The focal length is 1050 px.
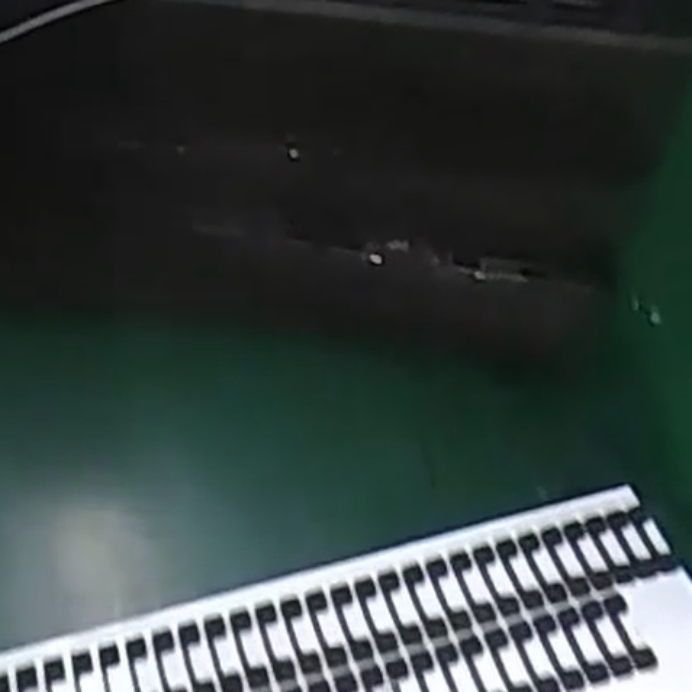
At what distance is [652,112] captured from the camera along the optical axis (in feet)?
0.847

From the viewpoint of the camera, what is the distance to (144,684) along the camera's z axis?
0.900 feet

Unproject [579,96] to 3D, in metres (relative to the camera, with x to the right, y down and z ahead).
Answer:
(0.055, -0.060, 0.253)

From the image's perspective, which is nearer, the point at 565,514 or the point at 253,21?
the point at 253,21

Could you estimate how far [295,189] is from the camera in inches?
11.08

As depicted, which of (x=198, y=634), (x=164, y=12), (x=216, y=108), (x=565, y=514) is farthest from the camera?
(x=565, y=514)

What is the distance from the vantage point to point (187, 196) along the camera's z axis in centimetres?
28.0

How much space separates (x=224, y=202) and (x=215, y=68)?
0.049 metres

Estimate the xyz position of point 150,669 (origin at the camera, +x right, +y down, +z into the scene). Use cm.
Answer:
(-5.0, 8.0, 27.6)

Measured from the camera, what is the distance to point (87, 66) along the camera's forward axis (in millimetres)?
237

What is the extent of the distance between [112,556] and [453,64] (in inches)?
8.97

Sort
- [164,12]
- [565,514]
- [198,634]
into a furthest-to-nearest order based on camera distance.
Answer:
[565,514], [198,634], [164,12]

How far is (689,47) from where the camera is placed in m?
0.243

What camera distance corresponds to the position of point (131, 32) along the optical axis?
0.752 feet

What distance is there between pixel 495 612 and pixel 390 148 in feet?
0.417

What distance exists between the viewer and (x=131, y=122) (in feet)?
0.836

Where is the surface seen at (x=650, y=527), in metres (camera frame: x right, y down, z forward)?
(0.084, 0.049, 0.327)

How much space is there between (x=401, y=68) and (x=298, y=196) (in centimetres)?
5.3

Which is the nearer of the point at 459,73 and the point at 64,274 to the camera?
the point at 459,73

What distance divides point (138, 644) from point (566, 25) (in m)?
0.184

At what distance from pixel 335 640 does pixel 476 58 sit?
0.503ft

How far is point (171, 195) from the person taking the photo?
279 mm

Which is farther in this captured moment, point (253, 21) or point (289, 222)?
point (289, 222)
